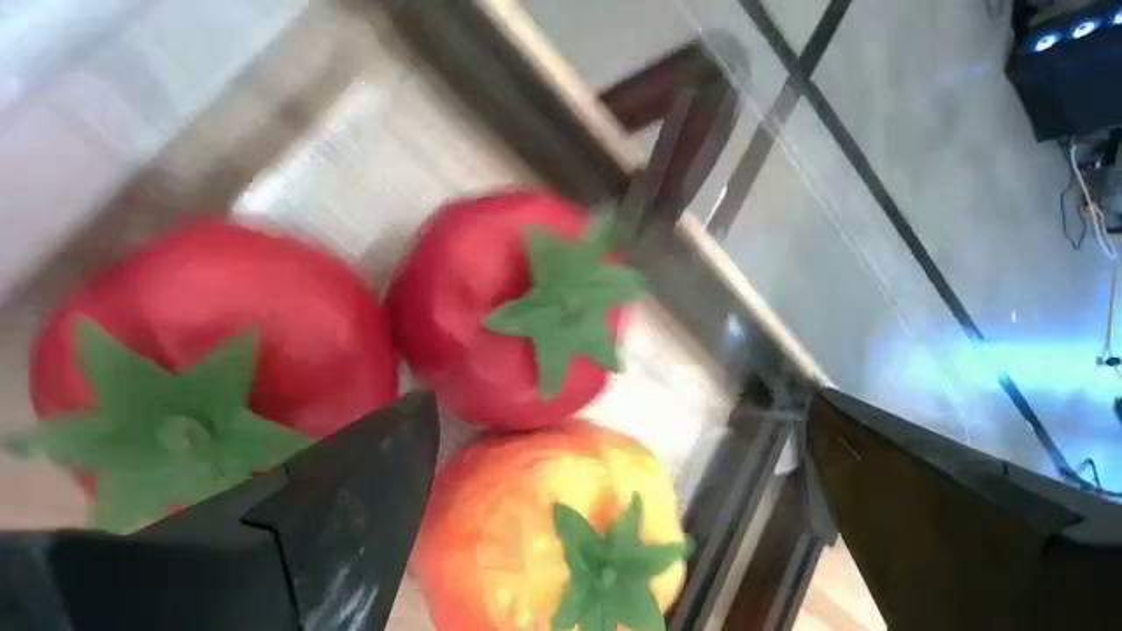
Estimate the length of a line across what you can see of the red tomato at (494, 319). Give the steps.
Real size ≈ 5.6 cm
Endpoints: (479, 199), (508, 428)
Size in pixels = √((508 - 479)² + (428 - 199)²) = 231 px
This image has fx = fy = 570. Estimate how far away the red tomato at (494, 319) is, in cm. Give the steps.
Distance from the camera = focal length × real size / size in pixels = 570 × 5.6 / 231 = 13.8 cm
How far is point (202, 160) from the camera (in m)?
0.15
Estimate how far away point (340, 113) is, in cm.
17.3
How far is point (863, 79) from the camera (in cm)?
189.8
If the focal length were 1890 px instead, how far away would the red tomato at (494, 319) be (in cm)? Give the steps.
Distance from the camera = focal length × real size / size in pixels = 1890 × 5.6 / 231 = 45.8 cm
